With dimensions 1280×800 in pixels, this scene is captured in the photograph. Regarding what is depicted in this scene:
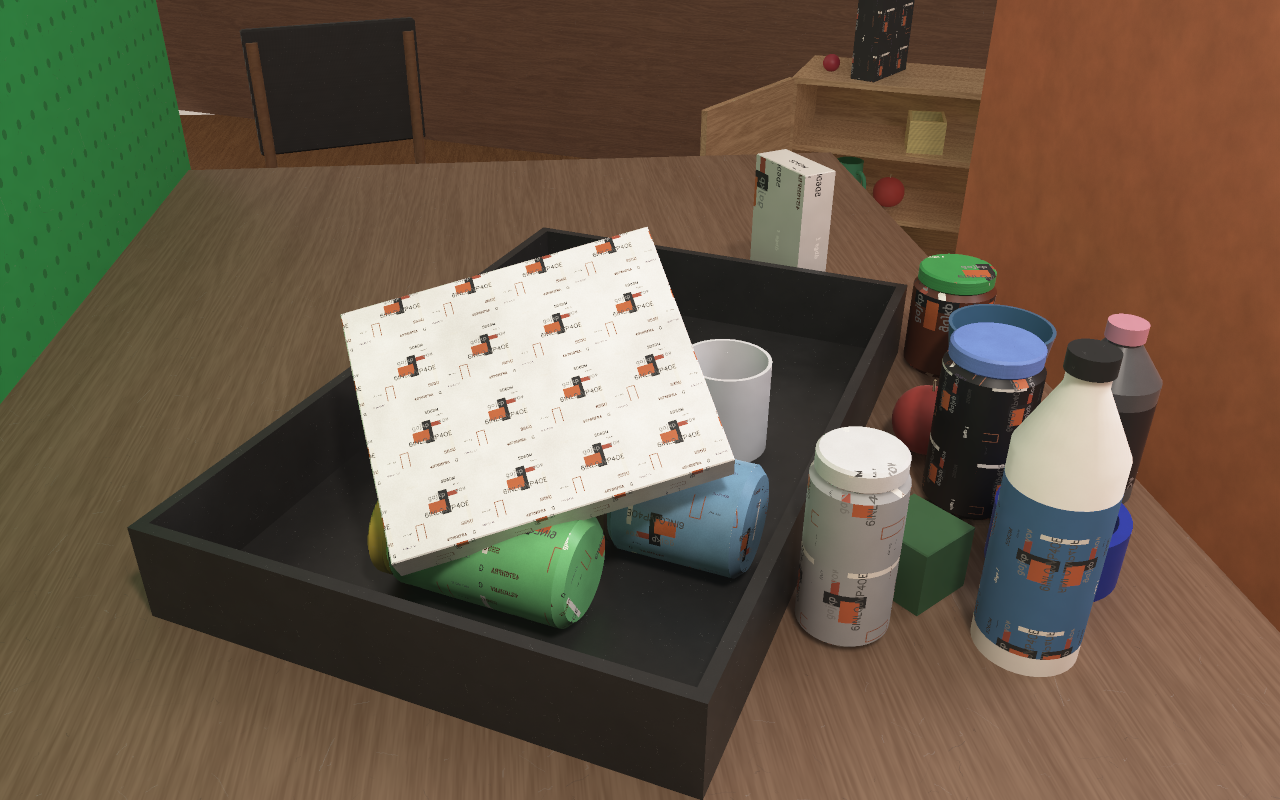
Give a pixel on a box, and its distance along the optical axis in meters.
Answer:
(530, 400), 0.709 meters

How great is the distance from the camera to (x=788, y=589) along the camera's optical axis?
0.733 metres

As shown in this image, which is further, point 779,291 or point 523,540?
point 779,291

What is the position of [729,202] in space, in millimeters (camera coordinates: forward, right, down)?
(1474, 124, -274)

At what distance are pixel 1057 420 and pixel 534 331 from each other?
1.119 ft

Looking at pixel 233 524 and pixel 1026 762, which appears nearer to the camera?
pixel 1026 762

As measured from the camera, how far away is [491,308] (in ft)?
2.437

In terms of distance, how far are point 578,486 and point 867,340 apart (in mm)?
495

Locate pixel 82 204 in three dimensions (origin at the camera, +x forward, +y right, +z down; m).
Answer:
(1.186, -0.623, -0.218)

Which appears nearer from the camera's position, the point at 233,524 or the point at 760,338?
the point at 233,524

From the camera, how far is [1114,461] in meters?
0.611

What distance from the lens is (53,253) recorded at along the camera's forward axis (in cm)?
110.5

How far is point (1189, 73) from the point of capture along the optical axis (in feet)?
3.822

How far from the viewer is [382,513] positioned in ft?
2.231

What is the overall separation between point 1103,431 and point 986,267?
0.432 meters

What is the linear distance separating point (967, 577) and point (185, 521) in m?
0.553

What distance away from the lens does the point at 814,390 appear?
100.5cm

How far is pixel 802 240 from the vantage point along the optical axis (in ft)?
3.514
